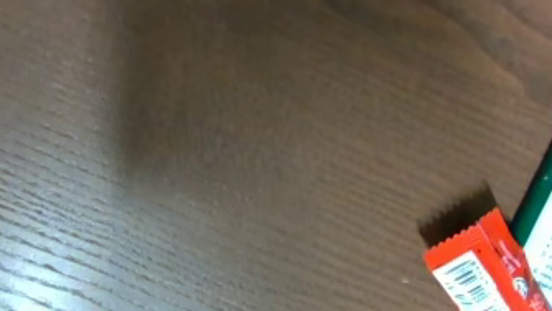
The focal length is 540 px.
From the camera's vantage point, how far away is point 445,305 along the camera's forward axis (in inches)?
8.58

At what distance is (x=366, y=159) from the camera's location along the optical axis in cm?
20.7

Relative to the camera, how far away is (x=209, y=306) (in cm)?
20.1

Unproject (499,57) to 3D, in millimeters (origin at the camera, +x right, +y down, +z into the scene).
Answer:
(83, -37, 212)

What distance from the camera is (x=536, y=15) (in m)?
0.214

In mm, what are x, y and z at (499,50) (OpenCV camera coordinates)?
(83, -39, 212)

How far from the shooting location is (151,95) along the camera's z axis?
0.190 metres

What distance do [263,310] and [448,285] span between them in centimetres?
6.8

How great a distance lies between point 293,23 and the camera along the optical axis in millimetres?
197

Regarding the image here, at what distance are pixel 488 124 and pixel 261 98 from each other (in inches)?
3.43

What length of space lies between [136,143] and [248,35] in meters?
0.056

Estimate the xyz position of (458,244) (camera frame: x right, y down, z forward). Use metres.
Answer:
(0.065, 0.032, 0.202)

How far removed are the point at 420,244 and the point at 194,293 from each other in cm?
8.9

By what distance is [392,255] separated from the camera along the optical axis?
8.35 inches

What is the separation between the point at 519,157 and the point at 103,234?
0.161 meters

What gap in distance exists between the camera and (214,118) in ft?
0.638

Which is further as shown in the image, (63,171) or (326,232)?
(326,232)

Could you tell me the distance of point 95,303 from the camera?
7.59 inches

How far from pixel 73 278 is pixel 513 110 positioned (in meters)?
0.177
